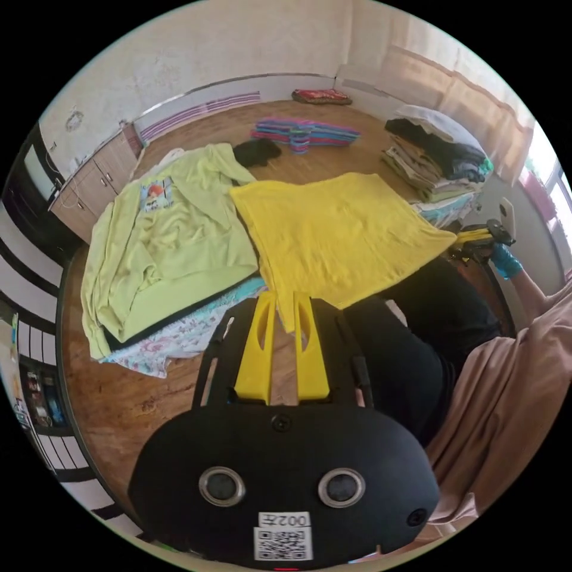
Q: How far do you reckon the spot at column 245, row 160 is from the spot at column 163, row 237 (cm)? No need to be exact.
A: ~38 cm.
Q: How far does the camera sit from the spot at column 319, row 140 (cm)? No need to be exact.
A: ~55 cm.
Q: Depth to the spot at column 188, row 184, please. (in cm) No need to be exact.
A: ~39 cm.
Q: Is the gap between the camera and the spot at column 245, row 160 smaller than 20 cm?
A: No.
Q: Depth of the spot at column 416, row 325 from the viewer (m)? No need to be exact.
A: ~0.33 m.
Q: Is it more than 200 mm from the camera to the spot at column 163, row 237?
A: Yes.
